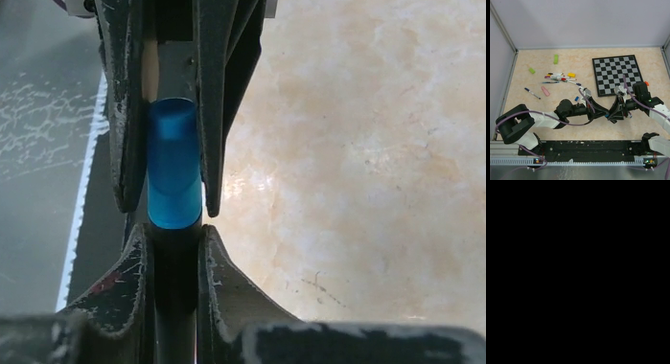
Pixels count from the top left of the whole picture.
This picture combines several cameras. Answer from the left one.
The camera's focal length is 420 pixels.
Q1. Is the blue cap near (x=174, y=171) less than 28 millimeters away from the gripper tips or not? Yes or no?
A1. no

